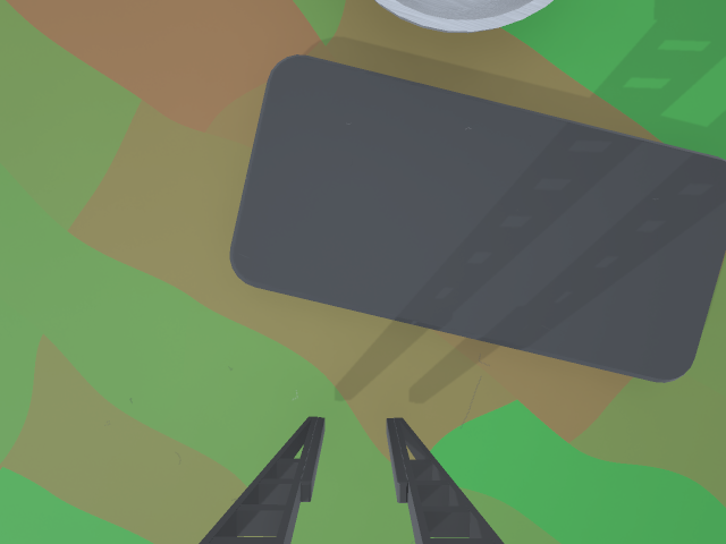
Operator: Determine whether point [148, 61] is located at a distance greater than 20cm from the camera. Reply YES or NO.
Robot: NO
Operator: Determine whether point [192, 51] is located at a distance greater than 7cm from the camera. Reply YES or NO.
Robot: YES
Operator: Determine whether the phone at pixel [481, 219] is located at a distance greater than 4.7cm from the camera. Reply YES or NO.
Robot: YES
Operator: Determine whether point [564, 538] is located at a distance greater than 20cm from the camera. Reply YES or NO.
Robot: NO
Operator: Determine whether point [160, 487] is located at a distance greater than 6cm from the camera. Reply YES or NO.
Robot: YES
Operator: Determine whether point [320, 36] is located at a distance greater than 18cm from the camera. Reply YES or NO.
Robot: NO
